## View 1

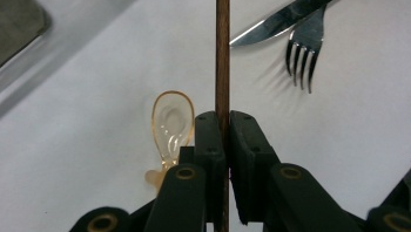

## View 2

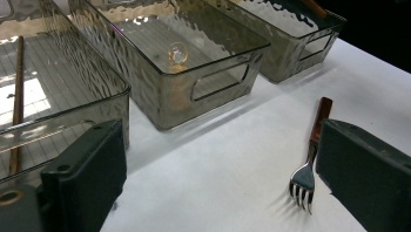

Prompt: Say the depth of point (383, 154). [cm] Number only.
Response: 7.2

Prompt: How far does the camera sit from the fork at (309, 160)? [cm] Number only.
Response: 27.5

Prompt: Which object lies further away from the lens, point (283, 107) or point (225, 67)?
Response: point (283, 107)

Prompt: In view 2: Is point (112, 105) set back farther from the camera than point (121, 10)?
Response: no

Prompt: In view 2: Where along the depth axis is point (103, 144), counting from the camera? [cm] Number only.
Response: 7.7

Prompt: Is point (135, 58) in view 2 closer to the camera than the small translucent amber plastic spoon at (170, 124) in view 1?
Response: no

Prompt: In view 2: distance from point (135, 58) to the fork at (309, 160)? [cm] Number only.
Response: 21.2

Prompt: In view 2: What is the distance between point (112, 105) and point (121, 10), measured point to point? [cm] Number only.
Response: 29.9

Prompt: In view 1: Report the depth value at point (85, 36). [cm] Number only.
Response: 17.2

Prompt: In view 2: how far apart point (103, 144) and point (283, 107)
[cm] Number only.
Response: 30.0

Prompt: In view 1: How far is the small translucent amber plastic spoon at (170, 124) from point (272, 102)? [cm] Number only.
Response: 7.2

